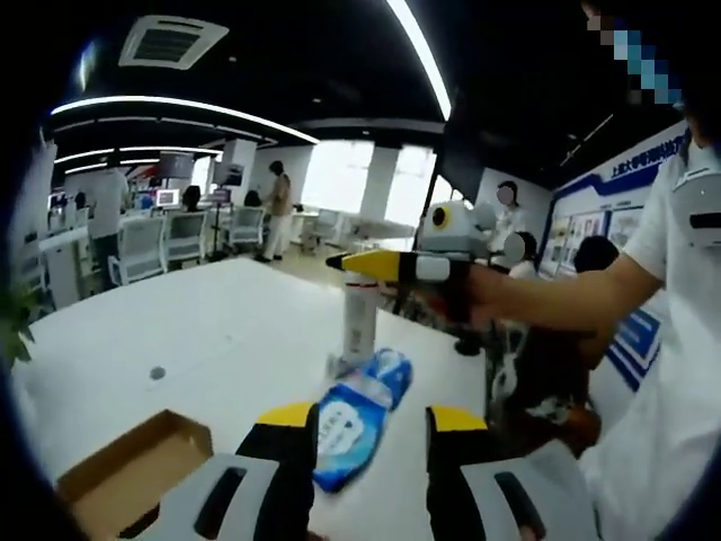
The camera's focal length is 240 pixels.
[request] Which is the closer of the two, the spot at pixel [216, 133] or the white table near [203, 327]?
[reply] The white table near [203, 327] sits closer.
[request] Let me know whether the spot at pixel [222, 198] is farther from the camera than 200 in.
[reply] Nope
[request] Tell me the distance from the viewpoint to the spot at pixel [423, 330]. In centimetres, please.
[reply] Roughly 77.3 cm.
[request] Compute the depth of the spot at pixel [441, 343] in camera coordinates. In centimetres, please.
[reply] Somewhere near 71.4 cm.
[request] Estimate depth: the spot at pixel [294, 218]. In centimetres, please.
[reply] 433.2 cm from the camera.
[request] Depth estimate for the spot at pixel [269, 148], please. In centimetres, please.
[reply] I'd say 503.0 cm.
